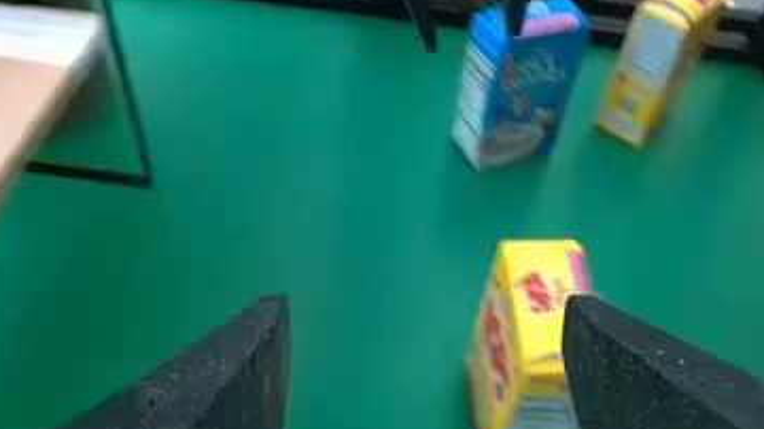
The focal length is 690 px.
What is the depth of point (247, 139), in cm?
55.3
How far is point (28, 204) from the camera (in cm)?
49.6
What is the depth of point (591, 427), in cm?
9.5
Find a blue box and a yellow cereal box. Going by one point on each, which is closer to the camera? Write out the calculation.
Blue box: at (518, 77), depth ~ 48.0 cm
Yellow cereal box: at (514, 366), depth ~ 31.6 cm
Depths: 31.6 < 48.0
Closer to the camera: yellow cereal box
